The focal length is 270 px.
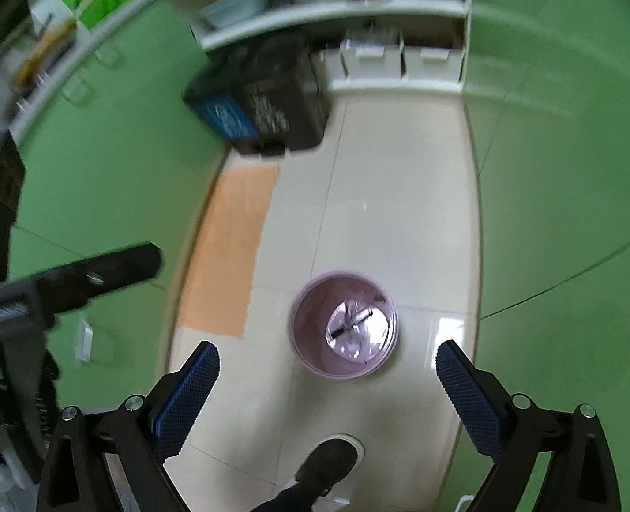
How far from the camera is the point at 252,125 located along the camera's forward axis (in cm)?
81.9

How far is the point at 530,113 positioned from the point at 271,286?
29.84 inches

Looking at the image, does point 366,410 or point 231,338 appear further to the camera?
point 231,338

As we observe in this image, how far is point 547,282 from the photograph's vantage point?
24.9 centimetres

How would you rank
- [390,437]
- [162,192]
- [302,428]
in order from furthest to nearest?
[162,192], [302,428], [390,437]

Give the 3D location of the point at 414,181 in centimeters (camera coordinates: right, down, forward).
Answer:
(30.1, -23.0, 76.4)

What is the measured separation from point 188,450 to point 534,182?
1170 millimetres

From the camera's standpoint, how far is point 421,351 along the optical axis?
60.9cm

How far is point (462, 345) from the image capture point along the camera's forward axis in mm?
581

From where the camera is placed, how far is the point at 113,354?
58.6 cm

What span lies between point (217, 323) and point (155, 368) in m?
0.291

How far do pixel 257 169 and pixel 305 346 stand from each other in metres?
0.688

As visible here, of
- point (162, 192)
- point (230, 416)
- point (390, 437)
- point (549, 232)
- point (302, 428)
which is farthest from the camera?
point (162, 192)

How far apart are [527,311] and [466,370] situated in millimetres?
339

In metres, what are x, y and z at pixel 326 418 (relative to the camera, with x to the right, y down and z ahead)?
(0.025, 0.423, 0.619)

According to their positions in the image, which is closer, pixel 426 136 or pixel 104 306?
pixel 104 306

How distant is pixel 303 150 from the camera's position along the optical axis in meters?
0.933

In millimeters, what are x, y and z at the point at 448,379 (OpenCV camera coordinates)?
(53, 49, 90)

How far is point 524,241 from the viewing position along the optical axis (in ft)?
1.101

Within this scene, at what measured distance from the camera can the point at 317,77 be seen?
2.629ft

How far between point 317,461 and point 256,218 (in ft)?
2.477

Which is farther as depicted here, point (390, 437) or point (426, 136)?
point (426, 136)

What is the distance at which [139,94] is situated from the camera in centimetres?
56.6
